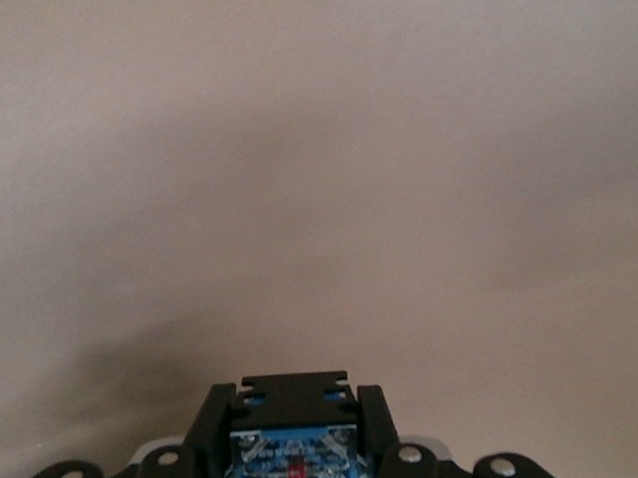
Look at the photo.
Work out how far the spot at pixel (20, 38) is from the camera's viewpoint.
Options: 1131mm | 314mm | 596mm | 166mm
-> 314mm
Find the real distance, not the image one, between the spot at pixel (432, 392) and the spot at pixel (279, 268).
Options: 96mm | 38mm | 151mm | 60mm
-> 151mm
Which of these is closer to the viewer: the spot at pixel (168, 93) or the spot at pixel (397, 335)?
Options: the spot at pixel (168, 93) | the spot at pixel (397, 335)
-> the spot at pixel (168, 93)
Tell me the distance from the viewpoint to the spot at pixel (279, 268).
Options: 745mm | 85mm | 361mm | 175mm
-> 361mm
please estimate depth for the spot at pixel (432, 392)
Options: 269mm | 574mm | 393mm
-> 393mm
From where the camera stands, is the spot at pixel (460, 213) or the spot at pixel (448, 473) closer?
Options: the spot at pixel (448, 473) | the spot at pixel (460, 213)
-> the spot at pixel (448, 473)
